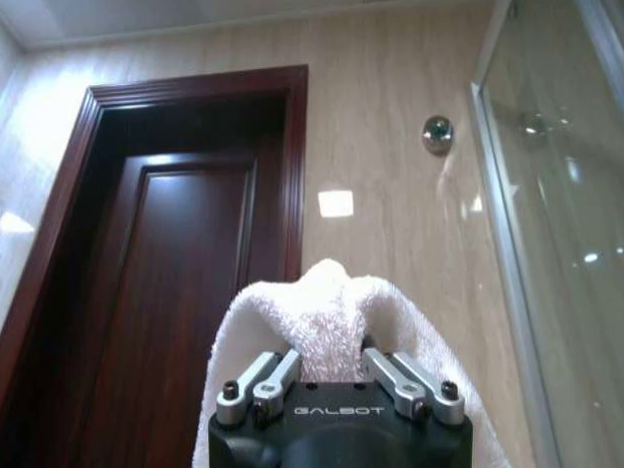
The distance between the lens and the bunched cloth at x=324, y=315 is 18.3 centimetres.
The distance between the lens and the surface at x=574, y=101 is 61.6 centimetres.
The distance between the lens and the surface at x=444, y=22 is 116.6 centimetres.
The distance between the lens and the surface at x=83, y=285 is 104.8 centimetres.
The distance between the lens and the surface at x=402, y=53 is 113.4 centimetres.
